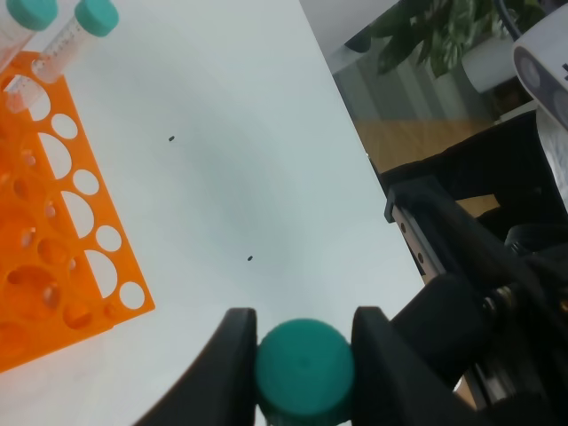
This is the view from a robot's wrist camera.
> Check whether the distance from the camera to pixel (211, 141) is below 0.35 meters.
No.
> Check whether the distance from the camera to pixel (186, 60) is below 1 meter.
Yes.
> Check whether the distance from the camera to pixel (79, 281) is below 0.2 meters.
No.
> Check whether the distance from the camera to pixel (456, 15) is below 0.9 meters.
No.
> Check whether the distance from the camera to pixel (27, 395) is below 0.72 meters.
Yes.
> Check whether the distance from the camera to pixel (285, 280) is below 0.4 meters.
No.
